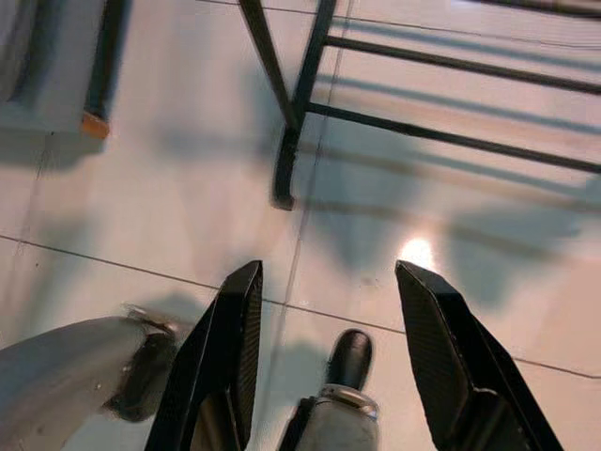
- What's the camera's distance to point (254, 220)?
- 26.0 inches
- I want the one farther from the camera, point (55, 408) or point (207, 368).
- point (55, 408)
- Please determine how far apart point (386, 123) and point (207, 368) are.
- 20.5 inches
